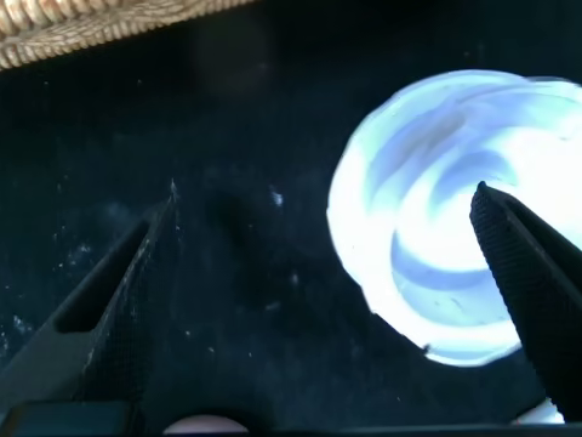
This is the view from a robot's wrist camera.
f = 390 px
What's the distance from my viewpoint to the flat white disc at (431, 219)?
Answer:
Roughly 135mm.
What's the depth of pixel (294, 365) in this frame?
Answer:
About 187mm.
Determine whether pixel (114, 74) is positioned at a distance of less than 200mm from the camera.
Answer:
yes
